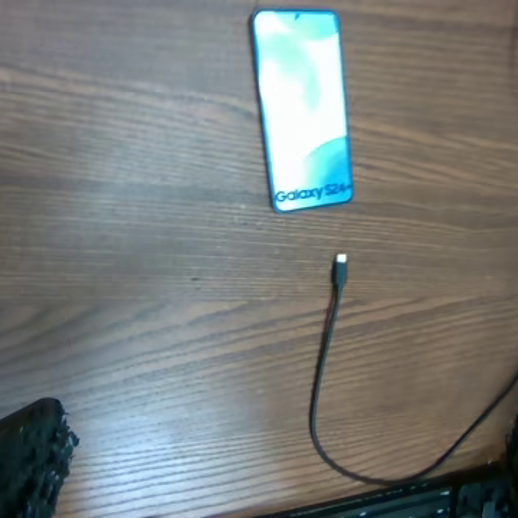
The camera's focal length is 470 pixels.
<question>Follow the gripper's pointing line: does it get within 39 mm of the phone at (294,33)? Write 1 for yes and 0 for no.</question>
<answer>0</answer>
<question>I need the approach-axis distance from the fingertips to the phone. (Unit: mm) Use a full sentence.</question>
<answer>In the gripper's forward direction, the gap from the tips to the phone measures 336 mm.</answer>
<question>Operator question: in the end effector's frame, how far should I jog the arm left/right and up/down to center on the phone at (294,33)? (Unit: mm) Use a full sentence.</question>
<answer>To line the gripper up with the phone at (294,33) in its own frame, it should move 3 mm to the left and 71 mm up.</answer>
